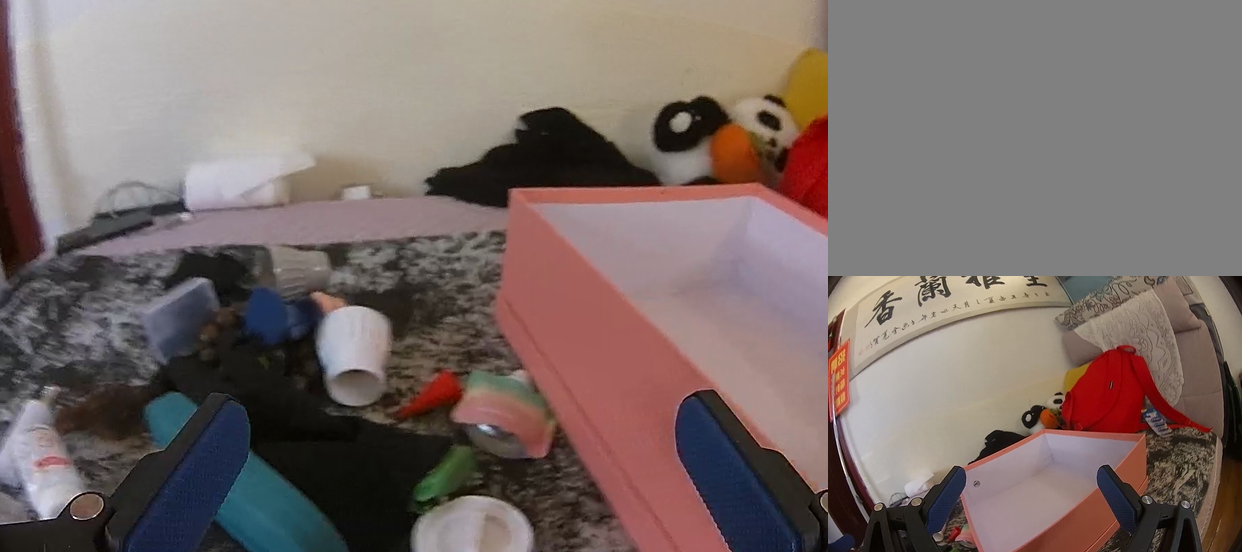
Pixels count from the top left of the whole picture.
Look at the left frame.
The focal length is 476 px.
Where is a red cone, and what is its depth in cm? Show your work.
Position in the image: (435, 392)
Edge pixels: (410, 418), (460, 376)
Span in pixels = sqrt((460 - 410)^2 + (418 - 376)^2) = 65 px
True span: about 4.8 cm
Depth = focal length * true span / span in pixels = 476 * 4.8 / 65 = 35.2 cm
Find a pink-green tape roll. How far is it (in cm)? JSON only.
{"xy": [507, 414], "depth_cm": 30.6}
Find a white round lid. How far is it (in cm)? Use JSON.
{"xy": [471, 540], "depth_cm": 21.8}
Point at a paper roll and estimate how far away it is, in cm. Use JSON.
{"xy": [240, 184], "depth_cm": 65.5}
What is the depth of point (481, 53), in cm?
75.7
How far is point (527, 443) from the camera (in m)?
0.296
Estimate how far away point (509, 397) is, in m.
0.327
